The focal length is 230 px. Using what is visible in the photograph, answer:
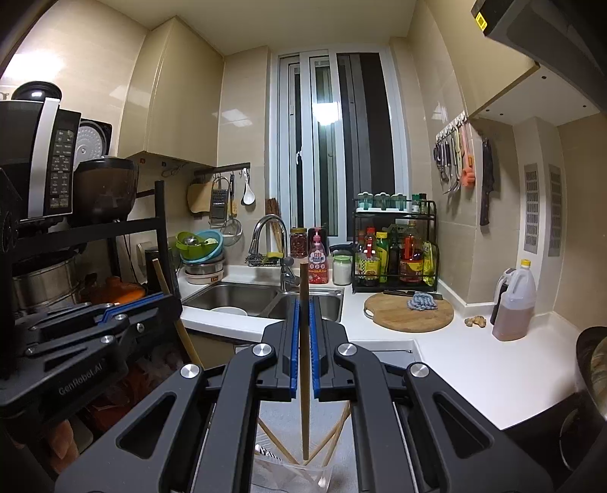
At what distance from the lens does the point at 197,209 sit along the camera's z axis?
4.253 ft

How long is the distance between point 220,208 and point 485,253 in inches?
51.31

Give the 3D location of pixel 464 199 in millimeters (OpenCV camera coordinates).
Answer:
(583, -178, 684)

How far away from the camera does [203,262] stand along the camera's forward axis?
3.684 feet

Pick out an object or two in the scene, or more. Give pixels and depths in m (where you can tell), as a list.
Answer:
- black shelf [159, 227]: 0.665 m
- oil bottle [514, 303]

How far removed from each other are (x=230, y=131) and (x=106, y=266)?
993 millimetres

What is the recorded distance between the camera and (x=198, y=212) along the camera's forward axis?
130.2 centimetres

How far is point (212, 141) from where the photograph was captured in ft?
3.875

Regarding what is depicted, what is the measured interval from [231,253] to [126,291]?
75.1 cm

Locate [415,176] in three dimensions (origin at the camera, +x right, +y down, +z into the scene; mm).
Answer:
(575, -372, 1061)

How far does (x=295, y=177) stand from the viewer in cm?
131.0

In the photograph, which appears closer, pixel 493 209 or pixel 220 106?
pixel 493 209

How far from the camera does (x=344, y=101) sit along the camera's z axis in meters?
1.142

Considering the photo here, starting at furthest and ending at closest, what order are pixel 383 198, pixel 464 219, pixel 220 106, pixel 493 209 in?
pixel 220 106 → pixel 383 198 → pixel 464 219 → pixel 493 209

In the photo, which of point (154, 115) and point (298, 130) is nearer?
point (154, 115)

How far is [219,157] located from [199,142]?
0.615ft

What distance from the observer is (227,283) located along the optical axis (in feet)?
4.038

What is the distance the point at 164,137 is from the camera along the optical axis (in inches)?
31.54
